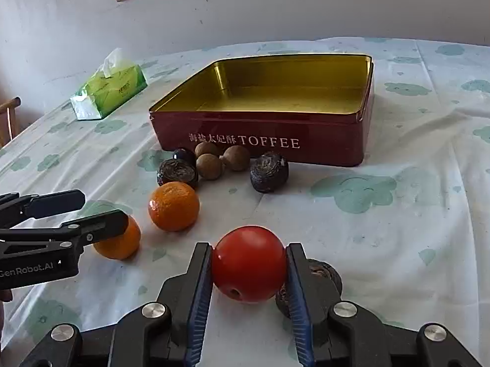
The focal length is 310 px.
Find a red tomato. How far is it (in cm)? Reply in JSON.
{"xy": [248, 259], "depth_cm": 10.7}
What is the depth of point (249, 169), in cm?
28.7
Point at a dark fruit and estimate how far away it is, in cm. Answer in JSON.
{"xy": [270, 169], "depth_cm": 25.0}
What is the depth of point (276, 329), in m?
0.16
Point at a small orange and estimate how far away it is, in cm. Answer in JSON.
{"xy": [174, 205], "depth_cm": 22.9}
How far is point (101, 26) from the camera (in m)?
1.01
